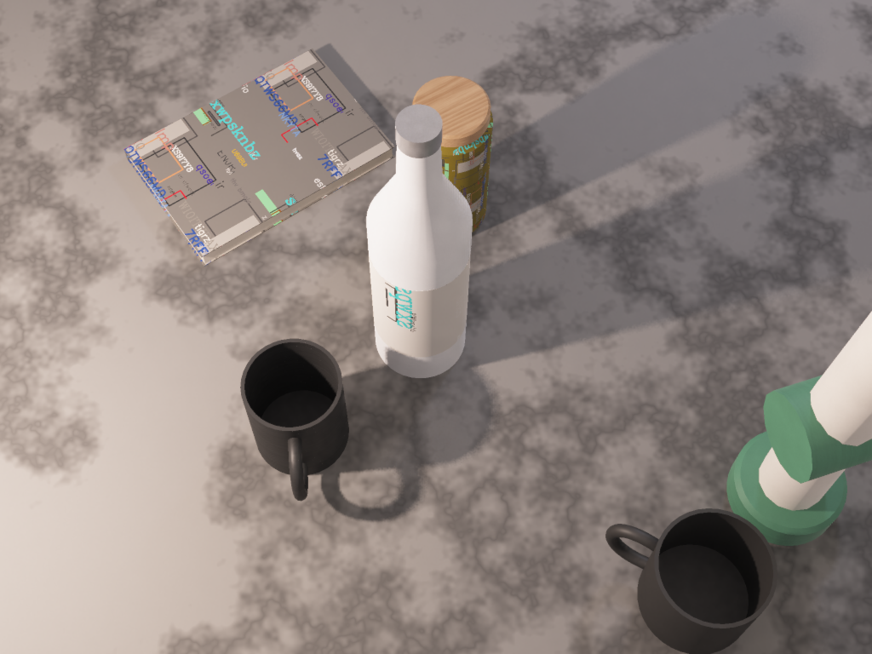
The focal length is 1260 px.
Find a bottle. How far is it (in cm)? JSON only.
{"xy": [419, 254], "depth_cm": 87.5}
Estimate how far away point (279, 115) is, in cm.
114.9
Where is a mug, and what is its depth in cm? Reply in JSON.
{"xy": [701, 578], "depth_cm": 96.6}
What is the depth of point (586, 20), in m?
1.224
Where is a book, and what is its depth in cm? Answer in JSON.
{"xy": [259, 155], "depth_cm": 112.8}
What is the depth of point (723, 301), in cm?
108.2
